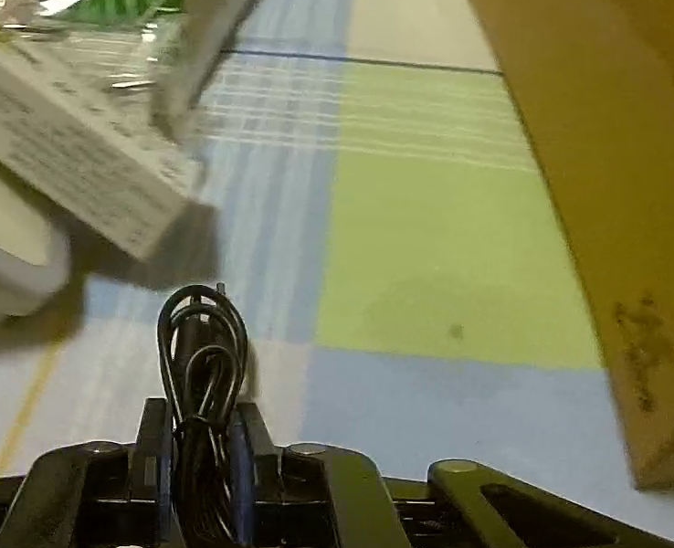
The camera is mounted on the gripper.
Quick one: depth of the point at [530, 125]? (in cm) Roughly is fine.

About 28 centimeters.

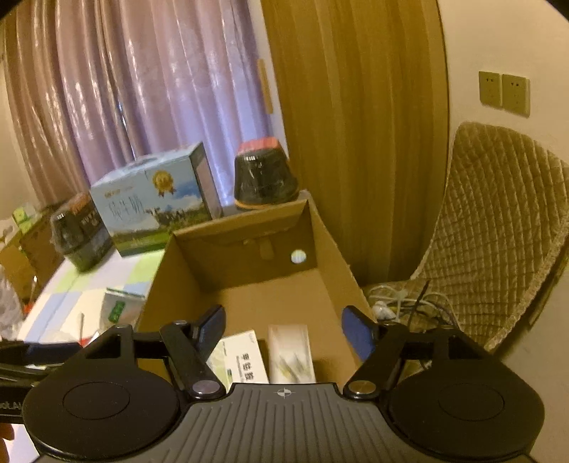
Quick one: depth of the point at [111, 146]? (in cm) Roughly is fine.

About 127 centimeters.

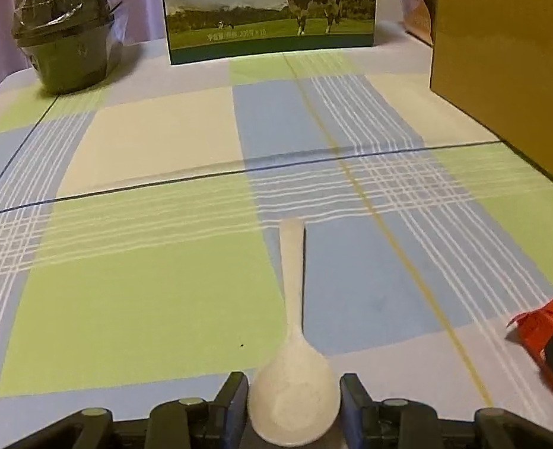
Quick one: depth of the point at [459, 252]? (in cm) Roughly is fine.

About 24 centimeters.

